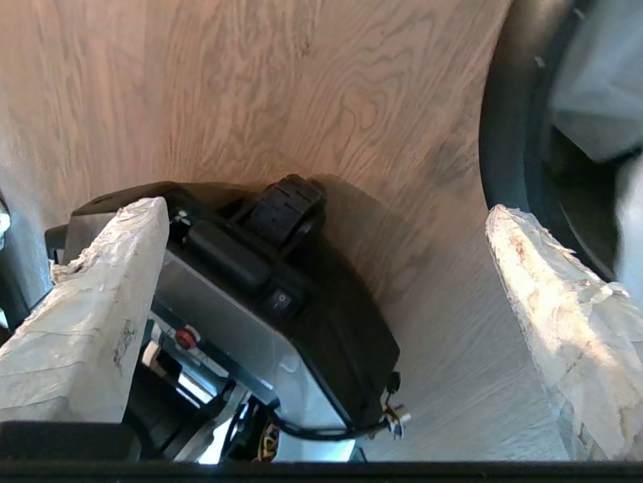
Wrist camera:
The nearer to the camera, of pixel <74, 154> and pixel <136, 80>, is pixel <136, 80>.
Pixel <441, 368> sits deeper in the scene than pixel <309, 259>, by 4.4 inches.
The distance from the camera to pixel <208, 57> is 23.5 inches.
